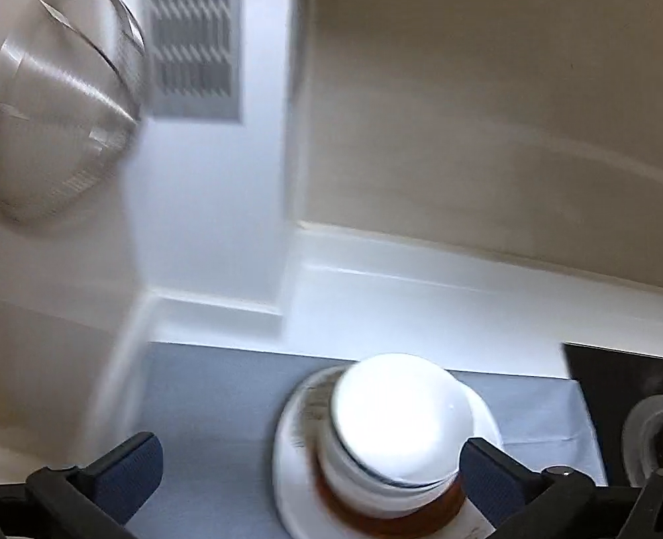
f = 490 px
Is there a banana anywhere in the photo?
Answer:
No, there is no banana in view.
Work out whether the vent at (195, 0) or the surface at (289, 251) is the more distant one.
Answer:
the surface at (289, 251)
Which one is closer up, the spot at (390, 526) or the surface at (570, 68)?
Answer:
the spot at (390, 526)
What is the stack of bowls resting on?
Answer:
A plate
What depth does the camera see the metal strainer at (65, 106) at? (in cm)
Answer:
26.5 centimetres
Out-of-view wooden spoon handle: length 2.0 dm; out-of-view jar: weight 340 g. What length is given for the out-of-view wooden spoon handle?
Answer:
2.0 dm
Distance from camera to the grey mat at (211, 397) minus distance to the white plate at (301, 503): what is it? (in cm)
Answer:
7.9 centimetres
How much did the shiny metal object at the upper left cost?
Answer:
The photo can't tell us what it cost.
